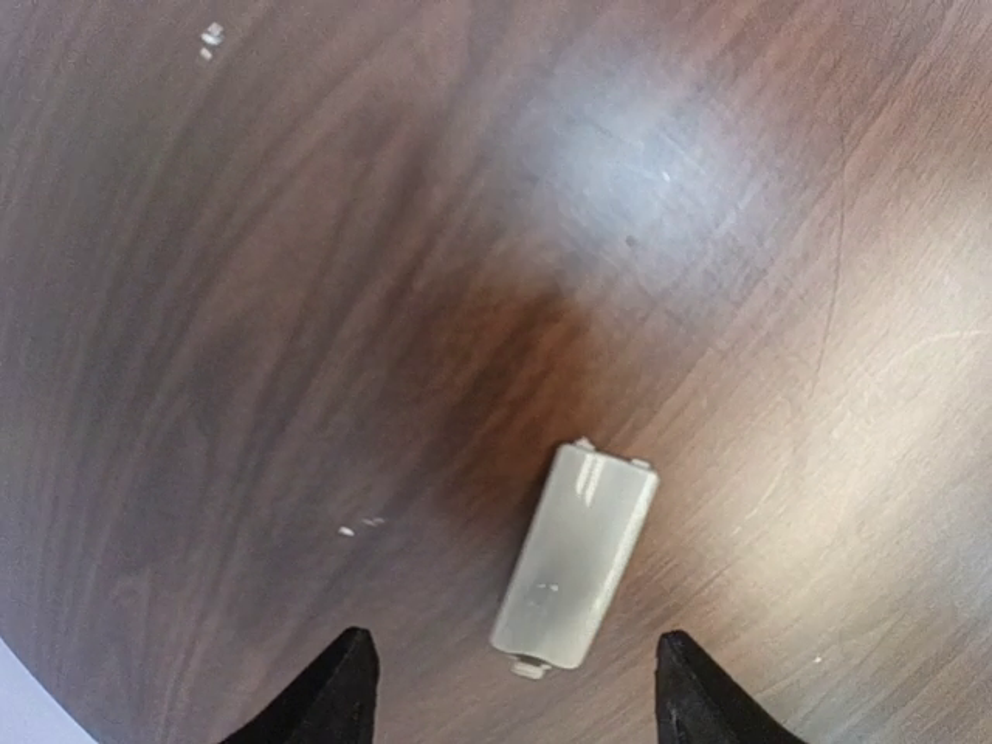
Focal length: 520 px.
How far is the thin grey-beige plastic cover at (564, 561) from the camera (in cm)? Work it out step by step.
Real size ~ 2.4 cm
Endpoints: (524, 547), (618, 581)
Size in pixels = sqrt((618 - 524)**2 + (581 - 547)**2) = 100 px
Depth = focal length * real size / size in pixels = 520 * 2.4 / 100 = 12.5 cm
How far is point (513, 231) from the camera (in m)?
0.109
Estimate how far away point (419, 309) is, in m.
0.115
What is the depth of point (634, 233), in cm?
10.5
